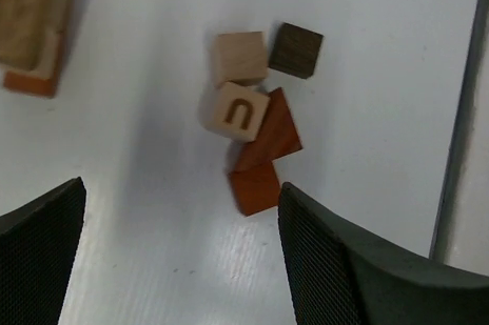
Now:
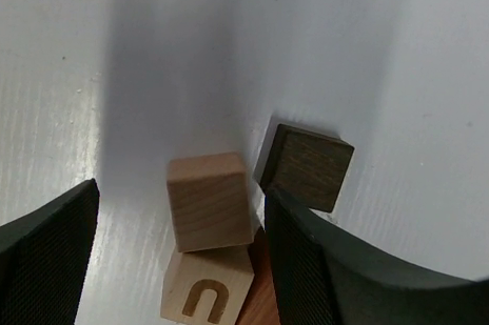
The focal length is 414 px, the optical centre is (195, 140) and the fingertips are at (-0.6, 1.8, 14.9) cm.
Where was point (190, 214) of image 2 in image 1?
[231, 55]
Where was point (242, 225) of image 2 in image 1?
[262, 63]
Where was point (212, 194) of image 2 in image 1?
[244, 42]
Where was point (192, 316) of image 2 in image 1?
[230, 123]
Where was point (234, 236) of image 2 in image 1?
[256, 70]
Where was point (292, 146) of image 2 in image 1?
[288, 31]
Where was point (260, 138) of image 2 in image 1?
[270, 29]
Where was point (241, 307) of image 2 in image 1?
[262, 120]
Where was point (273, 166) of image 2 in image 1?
[277, 45]
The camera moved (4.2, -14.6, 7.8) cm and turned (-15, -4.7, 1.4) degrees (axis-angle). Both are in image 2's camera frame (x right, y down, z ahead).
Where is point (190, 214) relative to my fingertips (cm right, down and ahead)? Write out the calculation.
Match in image 1: (231, 55)
Lens distortion: small
Without the rotation = (231, 55) rotated by (15, 4.7, -1.4) degrees = (267, -71)
Parallax in y = -71 - 214 = -285 px
Pixels from centre = -71 - 140 = -211 px
Depth = (focal length × move down - pixels from centre × move ahead) / parallax = (414 × (-14.6) - (-211) × 7.8) / (-285) = (-6044.4 - (-1645.8)) / (-285) = -4398.6 / (-285) = 15.4 cm
Right of the camera = (x - centre x) × depth / focal length = (190 - 195) × 15.4 / 414 = -0.2 cm
Down from the camera = (y - centre y) × depth / focal length = (214 - 140) × 15.4 / 414 = 2.8 cm
Offset = (right, down, depth) - fingertips = (-0.2, 2.8, 15.4) - (-0.6, 1.8, 14.9) = (0.4, 1.0, 0.5) cm
Between the fingers? yes
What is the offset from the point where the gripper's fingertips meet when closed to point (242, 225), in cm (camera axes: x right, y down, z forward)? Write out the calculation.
Match in image 1: (262, 63)
Lens distortion: small
Without the rotation = (262, 63) rotated by (15, 4.7, -1.4) degrees = (302, -63)
Parallax in y = -63 - 225 = -288 px
Pixels from centre = -63 - 140 = -203 px
Depth = (focal length × move down - pixels from centre × move ahead) / parallax = (414 × (-14.6) - (-203) × 7.8) / (-288) = (-6044.4 - (-1583.4)) / (-288) = -4461 / (-288) = 15.5 cm
Right of the camera = (x - centre x) × depth / focal length = (242 - 195) × 15.5 / 414 = 1.8 cm
Down from the camera = (y - centre y) × depth / focal length = (225 - 140) × 15.5 / 414 = 3.2 cm
Offset = (right, down, depth) - fingertips = (1.8, 3.2, 15.5) - (-0.6, 1.8, 14.9) = (2.4, 1.4, 0.6) cm
Between the fingers? maybe
